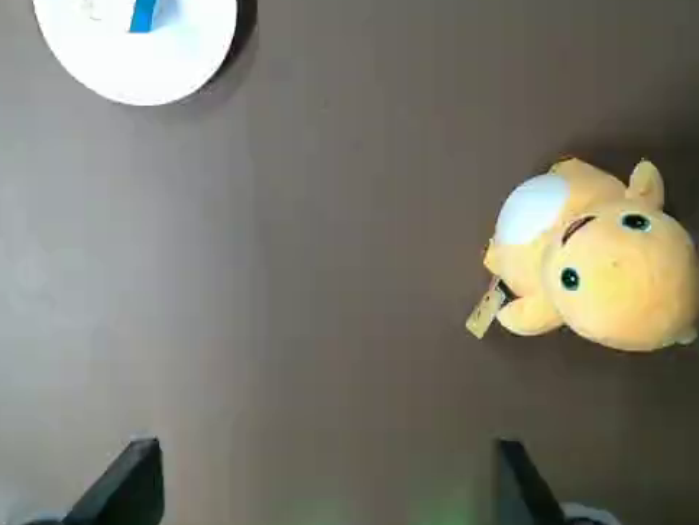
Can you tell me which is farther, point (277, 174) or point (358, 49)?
point (277, 174)

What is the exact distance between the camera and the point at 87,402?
0.651m

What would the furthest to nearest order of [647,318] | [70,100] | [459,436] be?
[459,436] → [70,100] → [647,318]

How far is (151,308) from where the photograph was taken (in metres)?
0.616

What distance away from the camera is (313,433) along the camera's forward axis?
26.11 inches

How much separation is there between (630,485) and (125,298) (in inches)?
25.24

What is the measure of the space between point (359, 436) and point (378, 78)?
0.404 m

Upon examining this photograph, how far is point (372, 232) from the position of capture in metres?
0.591

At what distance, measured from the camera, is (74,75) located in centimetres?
52.8

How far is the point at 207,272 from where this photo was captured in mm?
603

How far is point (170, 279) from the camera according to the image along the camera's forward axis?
0.606m

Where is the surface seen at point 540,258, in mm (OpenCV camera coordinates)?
(162, -4, 470)

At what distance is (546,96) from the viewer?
21.63 inches

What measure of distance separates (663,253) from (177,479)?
1.923 ft

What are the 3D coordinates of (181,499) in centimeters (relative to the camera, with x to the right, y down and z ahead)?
(-20.4, 28.9, 69.2)

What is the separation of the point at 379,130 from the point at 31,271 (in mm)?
399

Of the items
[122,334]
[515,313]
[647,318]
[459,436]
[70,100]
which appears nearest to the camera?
[647,318]

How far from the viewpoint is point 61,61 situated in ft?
1.763

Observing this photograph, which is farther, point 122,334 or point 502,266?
point 122,334

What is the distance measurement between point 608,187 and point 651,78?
6.18 inches

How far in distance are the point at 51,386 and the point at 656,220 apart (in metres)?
0.635

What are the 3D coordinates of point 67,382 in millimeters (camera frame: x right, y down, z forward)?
(-319, 136, 643)

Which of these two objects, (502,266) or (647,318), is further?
(502,266)
